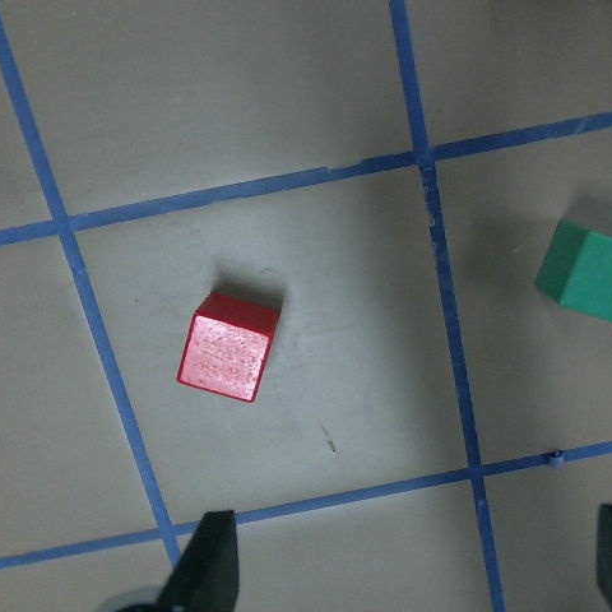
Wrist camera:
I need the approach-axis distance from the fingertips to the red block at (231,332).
around 20 cm

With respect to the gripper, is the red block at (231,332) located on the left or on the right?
left

